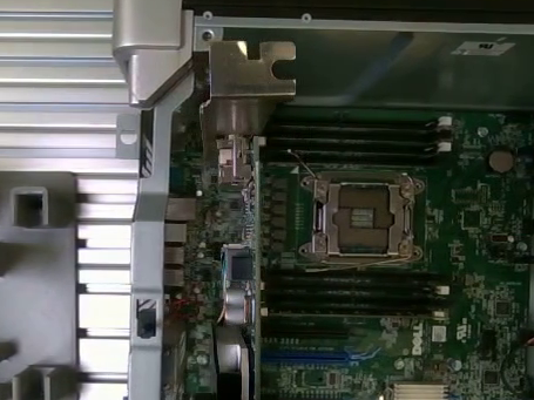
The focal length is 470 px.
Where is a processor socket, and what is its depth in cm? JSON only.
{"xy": [362, 209], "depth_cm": 37.9}
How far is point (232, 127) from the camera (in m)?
0.160
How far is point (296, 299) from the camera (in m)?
0.379
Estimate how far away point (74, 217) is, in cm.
40.3
